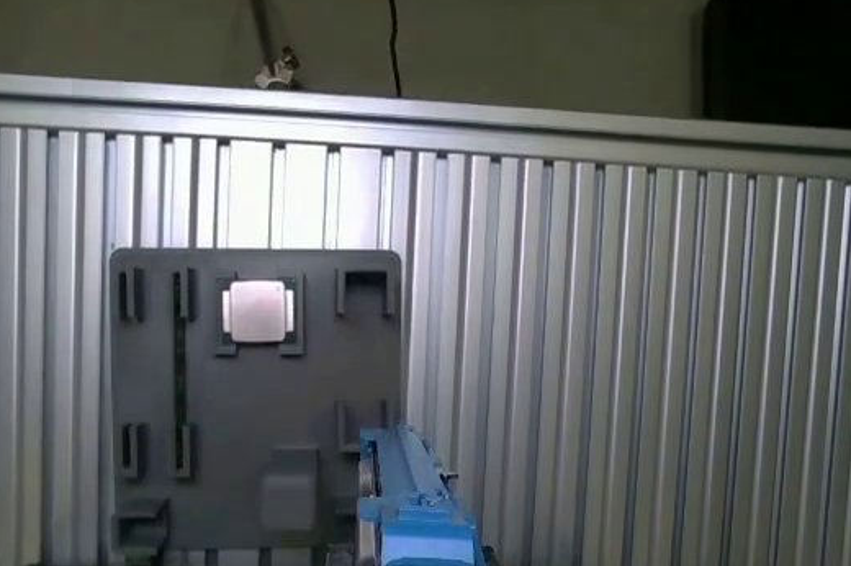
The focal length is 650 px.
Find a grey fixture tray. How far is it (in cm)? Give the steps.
Position in the image: (256, 357)
Edge pixels: (254, 250), (259, 546)
Size in the image = sqrt((259 - 254)^2 + (546 - 250)^2) = 296 px
Actual size: about 21.3 cm
Distance from the camera = focal length * actual size / size in the image = 650 * 21.3 / 296 = 46.8 cm
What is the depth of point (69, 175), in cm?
45.4
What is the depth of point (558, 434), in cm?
48.8
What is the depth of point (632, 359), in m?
0.49
